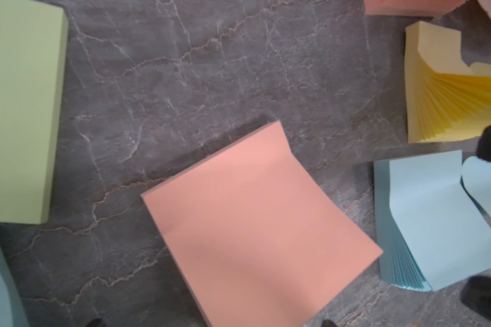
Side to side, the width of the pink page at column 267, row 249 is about 7.7 centimeters.
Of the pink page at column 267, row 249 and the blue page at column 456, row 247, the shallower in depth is the pink page.
